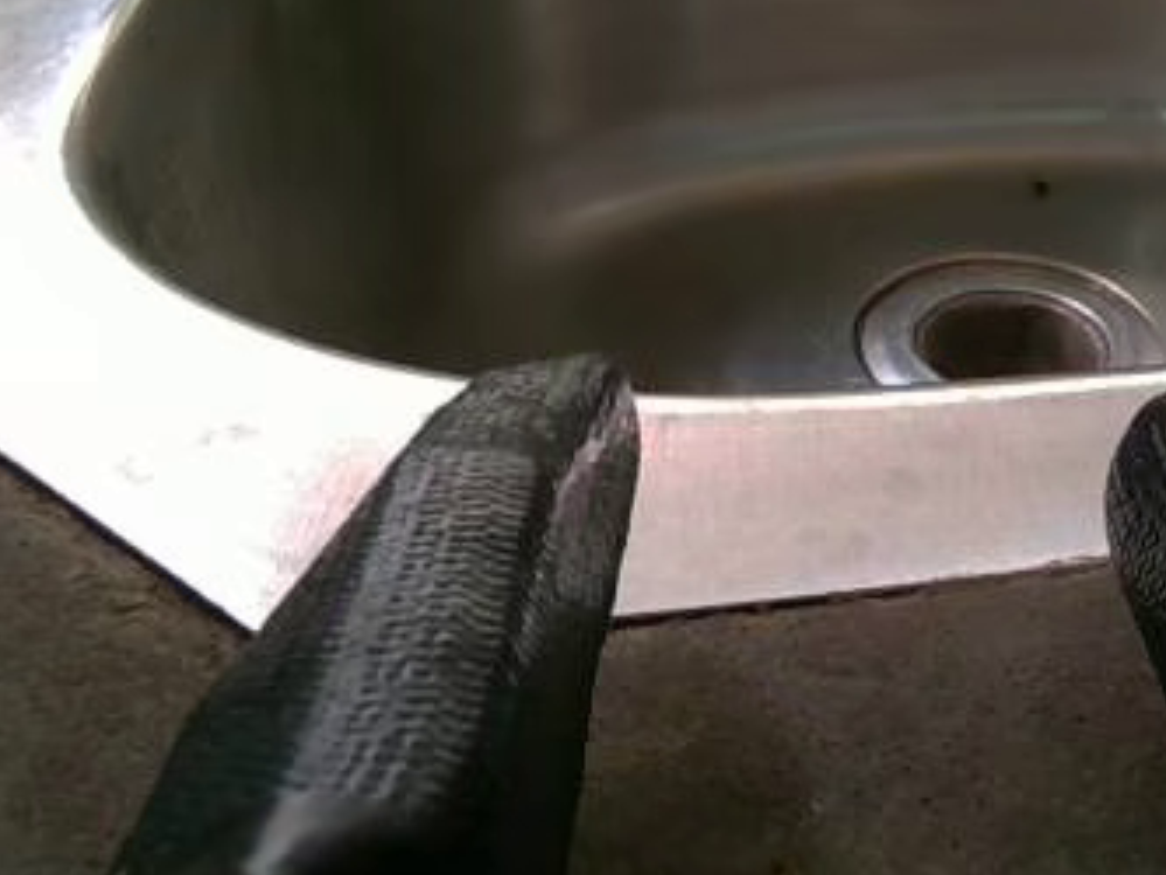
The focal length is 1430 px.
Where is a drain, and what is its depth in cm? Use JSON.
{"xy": [961, 320], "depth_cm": 51.7}
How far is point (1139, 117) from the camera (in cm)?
59.2
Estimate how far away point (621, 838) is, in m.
0.091
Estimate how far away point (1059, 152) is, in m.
0.588
